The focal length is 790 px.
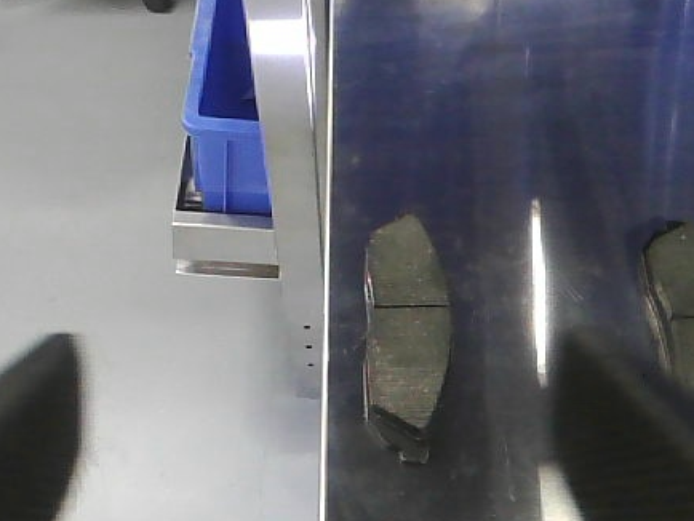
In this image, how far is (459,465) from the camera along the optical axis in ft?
0.990

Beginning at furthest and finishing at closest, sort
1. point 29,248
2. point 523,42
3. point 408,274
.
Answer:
1. point 29,248
2. point 523,42
3. point 408,274

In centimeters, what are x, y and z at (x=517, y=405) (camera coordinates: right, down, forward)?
(6.6, 5.6, 31.6)

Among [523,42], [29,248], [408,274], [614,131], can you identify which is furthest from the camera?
[29,248]

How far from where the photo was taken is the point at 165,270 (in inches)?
50.98

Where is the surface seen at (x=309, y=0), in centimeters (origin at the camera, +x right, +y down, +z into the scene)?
(-2.8, -19.5, 57.6)

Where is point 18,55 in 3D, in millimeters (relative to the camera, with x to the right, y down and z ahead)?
(-674, -421, 1574)

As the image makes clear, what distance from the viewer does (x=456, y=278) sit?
350mm

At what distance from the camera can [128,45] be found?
158.5 cm

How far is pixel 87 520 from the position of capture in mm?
1098

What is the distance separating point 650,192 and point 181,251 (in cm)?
63.9

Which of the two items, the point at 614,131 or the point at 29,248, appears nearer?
the point at 614,131

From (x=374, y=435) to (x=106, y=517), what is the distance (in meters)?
0.903

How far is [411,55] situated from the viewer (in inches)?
17.19

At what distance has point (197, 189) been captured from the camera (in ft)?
2.988

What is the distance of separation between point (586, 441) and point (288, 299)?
0.782m

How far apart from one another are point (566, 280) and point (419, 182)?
0.083m

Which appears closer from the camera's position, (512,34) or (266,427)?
(512,34)

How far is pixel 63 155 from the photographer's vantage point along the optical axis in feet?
4.662

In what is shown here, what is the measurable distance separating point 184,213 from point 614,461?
0.821m

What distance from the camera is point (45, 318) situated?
1252mm

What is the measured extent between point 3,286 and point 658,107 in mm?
1142

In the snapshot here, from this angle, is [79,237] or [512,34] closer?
[512,34]
